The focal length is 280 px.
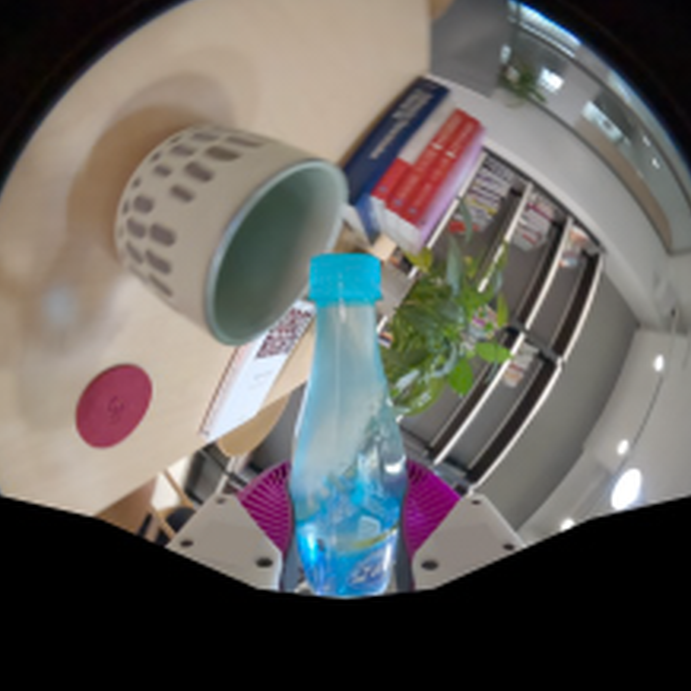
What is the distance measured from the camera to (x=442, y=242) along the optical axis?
1.832m

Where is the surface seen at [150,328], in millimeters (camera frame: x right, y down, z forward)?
(-143, -13, 166)

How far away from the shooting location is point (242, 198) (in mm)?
71

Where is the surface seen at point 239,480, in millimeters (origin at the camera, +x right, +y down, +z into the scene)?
(-887, 1120, 1992)

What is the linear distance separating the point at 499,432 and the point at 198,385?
219.3 cm

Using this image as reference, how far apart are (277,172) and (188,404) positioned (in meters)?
0.283

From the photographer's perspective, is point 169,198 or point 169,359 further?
point 169,359

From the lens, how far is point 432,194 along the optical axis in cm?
27.1

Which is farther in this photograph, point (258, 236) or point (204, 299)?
point (258, 236)

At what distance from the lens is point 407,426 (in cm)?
199.9

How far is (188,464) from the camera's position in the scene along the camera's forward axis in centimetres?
212.5

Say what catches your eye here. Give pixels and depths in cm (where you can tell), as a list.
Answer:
- round magenta coaster (115, 400): 15.5 cm
- blue cap (347, 280)
- cream table (87, 185)
- clear plastic water bottle (343, 423)
- green plant (467, 312)
- red-and-white box (419, 153): 26.2 cm

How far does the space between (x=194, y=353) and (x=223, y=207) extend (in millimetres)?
209

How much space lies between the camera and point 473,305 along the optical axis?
18.88 inches

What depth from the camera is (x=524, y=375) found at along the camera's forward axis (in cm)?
180.4

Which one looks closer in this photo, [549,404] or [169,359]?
[169,359]

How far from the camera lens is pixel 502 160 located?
1.426 meters

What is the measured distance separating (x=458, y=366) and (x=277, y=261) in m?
0.467
